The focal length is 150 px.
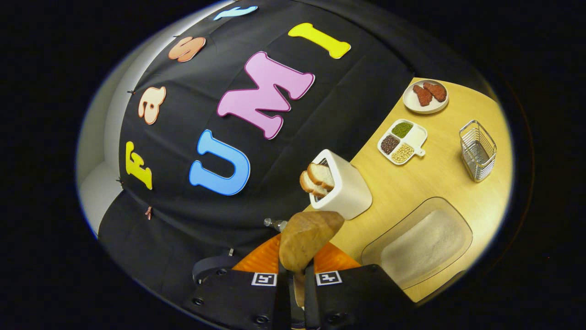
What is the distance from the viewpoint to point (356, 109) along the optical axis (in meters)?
0.58

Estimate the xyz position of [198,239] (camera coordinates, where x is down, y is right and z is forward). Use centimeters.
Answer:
(64.3, -76.8, 84.5)

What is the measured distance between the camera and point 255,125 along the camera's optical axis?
0.56m

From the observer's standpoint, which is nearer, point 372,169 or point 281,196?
point 372,169

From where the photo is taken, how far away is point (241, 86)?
480 mm

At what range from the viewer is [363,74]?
1.647ft

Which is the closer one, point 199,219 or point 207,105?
point 207,105

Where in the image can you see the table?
(439, 178)

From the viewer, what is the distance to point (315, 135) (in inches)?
24.16

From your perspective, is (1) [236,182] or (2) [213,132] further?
(1) [236,182]

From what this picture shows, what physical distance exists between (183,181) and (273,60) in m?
0.81

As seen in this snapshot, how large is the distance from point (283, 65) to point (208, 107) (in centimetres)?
37.4

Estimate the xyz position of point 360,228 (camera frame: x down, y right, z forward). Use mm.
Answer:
(217, 215, 399)

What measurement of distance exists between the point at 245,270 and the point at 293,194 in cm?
66.7

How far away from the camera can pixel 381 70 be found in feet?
1.61

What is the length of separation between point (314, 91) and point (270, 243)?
0.62m

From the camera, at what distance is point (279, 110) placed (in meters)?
0.55

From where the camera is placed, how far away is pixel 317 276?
0.06 m
